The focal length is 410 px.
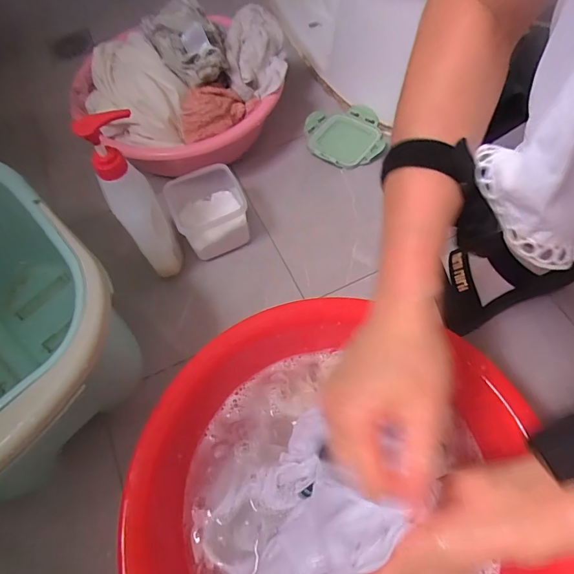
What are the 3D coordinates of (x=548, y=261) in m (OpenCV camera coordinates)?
(0.177, -0.017, 0.280)

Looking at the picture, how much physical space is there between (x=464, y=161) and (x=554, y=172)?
7.0cm

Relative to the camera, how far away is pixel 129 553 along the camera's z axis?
0.361 m

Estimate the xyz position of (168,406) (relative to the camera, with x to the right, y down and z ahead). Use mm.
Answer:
(-119, 120, 415)

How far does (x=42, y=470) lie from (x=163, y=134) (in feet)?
1.481

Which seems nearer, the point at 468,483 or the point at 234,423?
the point at 468,483

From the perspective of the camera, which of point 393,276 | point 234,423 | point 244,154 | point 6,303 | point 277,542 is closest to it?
point 393,276

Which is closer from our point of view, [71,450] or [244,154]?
[71,450]

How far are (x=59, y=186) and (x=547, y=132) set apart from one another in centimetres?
79.8

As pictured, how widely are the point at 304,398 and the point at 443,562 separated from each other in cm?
21.8

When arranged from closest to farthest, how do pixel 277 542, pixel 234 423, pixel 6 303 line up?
pixel 277 542 → pixel 234 423 → pixel 6 303

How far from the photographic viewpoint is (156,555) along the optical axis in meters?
0.376

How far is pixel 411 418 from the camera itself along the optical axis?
9.51 inches

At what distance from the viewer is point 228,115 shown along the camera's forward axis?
23.61 inches

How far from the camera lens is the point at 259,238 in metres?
0.634

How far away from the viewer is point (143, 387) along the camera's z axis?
1.742ft

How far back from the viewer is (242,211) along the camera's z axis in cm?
56.0

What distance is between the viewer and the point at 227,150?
62.9cm

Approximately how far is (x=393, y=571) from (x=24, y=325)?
53.0 cm

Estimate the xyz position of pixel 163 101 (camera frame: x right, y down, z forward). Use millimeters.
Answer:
(-172, -259, 578)

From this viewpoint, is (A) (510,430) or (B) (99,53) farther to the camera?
(B) (99,53)

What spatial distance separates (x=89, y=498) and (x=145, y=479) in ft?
0.470

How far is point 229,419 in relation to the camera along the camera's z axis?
45.7cm
